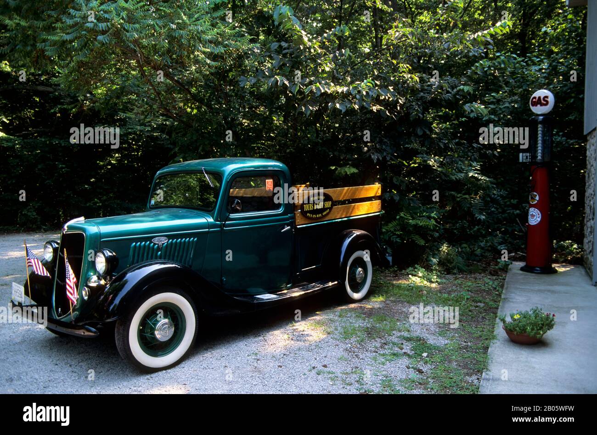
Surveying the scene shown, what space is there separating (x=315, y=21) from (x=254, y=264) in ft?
27.3

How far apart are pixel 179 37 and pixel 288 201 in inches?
130

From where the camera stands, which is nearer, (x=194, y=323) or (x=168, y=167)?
(x=194, y=323)

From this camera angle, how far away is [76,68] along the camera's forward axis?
7.03 metres

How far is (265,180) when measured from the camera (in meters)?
4.91

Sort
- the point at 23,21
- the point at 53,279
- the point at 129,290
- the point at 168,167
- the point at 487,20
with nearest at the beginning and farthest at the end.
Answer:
the point at 129,290 → the point at 53,279 → the point at 168,167 → the point at 23,21 → the point at 487,20

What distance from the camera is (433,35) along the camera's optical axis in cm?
706

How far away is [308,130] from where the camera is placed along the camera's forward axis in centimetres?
770

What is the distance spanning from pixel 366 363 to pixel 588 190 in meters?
5.68

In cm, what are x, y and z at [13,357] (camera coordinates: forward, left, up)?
(398, 257, -126)

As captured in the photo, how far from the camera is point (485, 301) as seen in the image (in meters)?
5.86

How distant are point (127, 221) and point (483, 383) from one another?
10.7 feet

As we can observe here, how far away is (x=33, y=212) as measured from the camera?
488 inches

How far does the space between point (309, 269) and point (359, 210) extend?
1.20 m

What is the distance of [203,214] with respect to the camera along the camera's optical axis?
4.40 meters

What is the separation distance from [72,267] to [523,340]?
13.6ft

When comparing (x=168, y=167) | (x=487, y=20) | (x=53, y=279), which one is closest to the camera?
(x=53, y=279)

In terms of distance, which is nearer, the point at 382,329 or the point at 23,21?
the point at 382,329

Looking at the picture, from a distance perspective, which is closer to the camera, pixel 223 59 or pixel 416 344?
pixel 416 344

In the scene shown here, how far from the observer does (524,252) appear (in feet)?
28.0

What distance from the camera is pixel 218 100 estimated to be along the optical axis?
7.68 m

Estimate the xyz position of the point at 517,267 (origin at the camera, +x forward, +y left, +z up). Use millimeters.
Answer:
(7551, -3742, -852)

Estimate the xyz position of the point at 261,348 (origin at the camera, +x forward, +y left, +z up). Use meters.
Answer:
(4.26, 0.35, -1.26)
